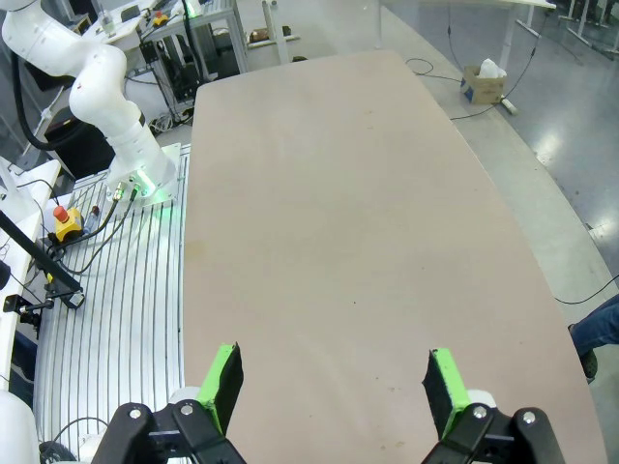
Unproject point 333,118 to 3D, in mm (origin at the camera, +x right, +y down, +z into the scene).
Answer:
(56, -290, 766)

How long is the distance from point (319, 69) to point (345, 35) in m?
2.696

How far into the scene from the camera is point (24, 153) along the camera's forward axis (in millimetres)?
2654

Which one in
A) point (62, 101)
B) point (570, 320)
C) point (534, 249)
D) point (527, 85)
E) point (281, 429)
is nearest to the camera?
point (281, 429)

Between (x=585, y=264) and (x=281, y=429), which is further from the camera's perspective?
(x=585, y=264)

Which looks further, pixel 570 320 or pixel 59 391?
pixel 570 320

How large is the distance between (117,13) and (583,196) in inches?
152.80

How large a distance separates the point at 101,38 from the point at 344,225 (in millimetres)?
2434

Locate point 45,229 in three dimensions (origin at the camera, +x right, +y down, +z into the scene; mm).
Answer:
(-808, -43, 848)

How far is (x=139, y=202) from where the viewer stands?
876 mm

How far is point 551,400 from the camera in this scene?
1.261 feet

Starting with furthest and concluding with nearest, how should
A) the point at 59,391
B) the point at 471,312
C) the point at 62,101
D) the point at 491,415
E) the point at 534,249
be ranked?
the point at 62,101 > the point at 534,249 > the point at 59,391 > the point at 471,312 > the point at 491,415

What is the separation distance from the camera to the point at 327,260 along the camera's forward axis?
1.855ft

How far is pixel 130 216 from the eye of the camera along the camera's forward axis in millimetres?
864

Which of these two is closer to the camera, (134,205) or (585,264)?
(134,205)

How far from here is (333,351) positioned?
18.97 inches

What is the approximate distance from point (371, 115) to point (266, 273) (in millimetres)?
452

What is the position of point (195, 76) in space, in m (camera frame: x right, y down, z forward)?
(-0.905, -1.333, 2.450)

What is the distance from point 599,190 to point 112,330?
2630mm

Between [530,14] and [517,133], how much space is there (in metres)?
2.818

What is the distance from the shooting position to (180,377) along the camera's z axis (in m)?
0.614

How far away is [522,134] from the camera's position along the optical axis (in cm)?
201.8

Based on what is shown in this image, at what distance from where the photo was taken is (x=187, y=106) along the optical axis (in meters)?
2.426
